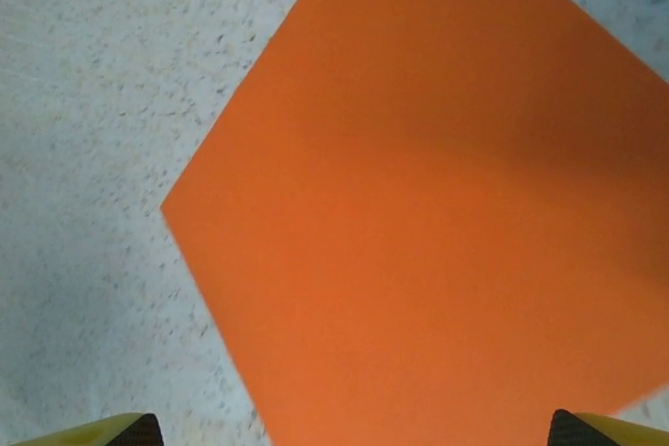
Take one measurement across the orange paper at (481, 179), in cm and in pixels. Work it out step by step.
True size ≈ 19.5 cm
Edge pixels: (216, 320), (663, 83)
Apparent size = √((663 − 216)² + (320 − 83)²) = 506 px
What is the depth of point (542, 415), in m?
0.142
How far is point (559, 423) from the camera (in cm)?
8.9
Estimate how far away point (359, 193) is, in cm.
18.2
